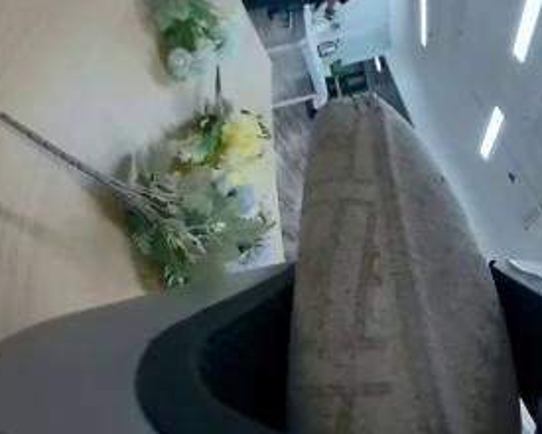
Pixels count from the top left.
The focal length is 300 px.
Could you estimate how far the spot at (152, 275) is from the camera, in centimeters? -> Approximately 35.4 cm
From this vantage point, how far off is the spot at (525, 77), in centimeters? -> Approximately 267.2 cm
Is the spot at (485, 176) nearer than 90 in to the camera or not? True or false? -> False
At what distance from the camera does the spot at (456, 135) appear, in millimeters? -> Approximately 4618 mm
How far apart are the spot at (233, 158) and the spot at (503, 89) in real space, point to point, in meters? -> Approximately 4.817 m
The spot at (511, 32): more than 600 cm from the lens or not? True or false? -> False
